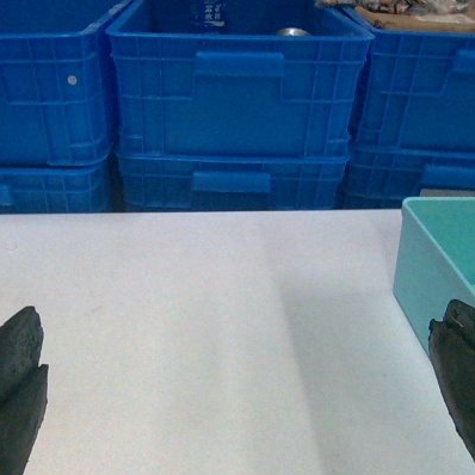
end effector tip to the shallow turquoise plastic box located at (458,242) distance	0.43 metres.
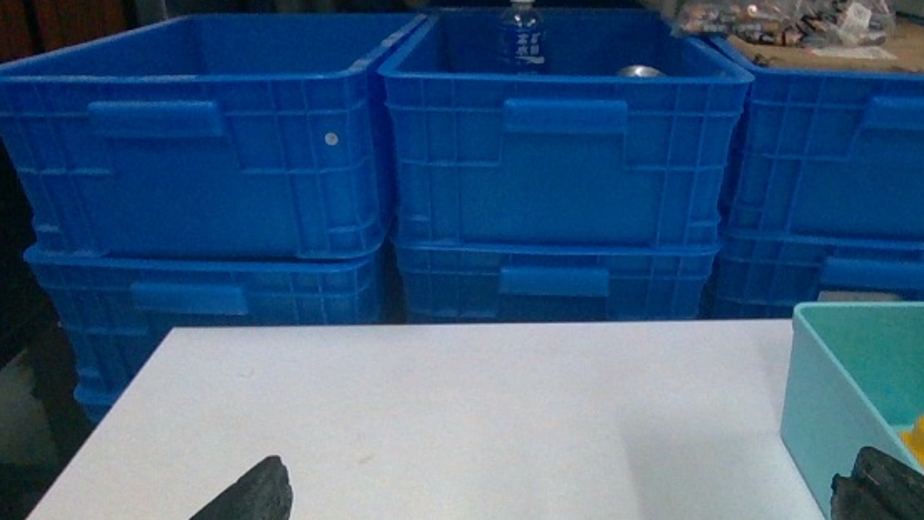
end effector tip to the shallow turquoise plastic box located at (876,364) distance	0.43 metres.
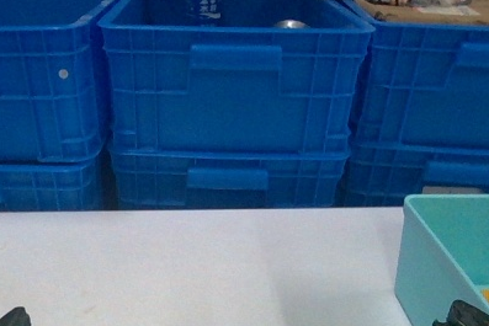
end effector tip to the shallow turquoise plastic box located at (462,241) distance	0.44 metres.
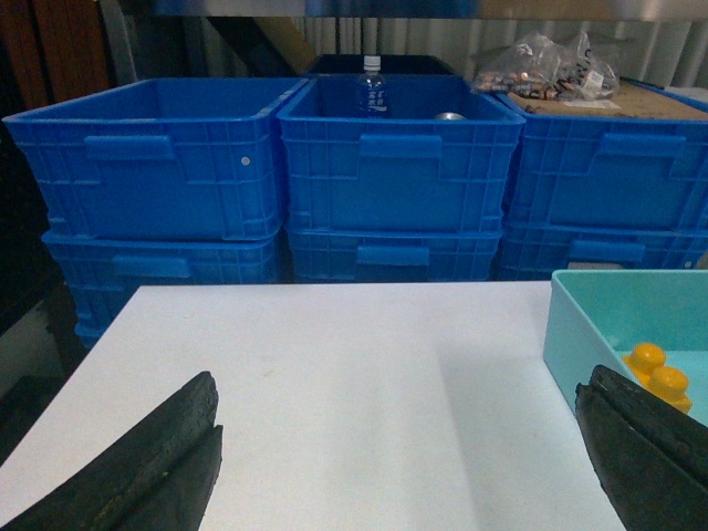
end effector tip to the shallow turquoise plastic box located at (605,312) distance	0.44 metres.
